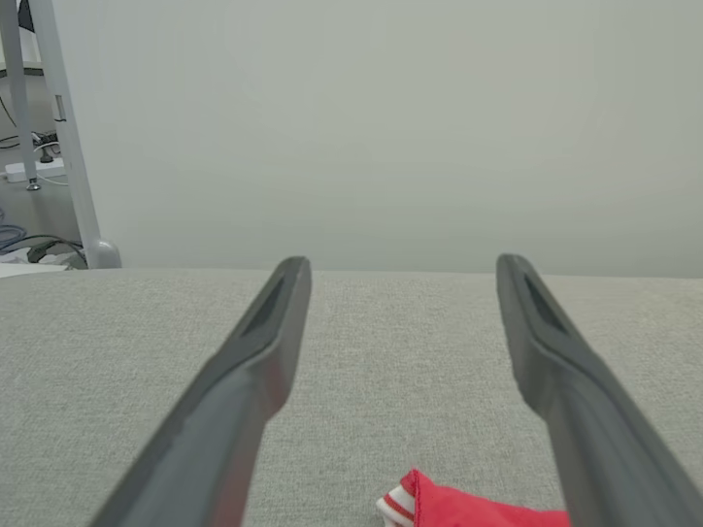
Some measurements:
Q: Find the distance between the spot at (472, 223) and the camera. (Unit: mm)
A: 682 mm.
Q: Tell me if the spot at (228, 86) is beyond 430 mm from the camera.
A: Yes.
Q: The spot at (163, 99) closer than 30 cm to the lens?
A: No.
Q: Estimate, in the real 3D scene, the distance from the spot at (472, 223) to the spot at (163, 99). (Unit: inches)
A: 17.7 in.
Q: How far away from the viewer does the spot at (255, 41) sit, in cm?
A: 56.9 cm.
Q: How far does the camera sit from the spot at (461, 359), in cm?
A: 34.9 cm.
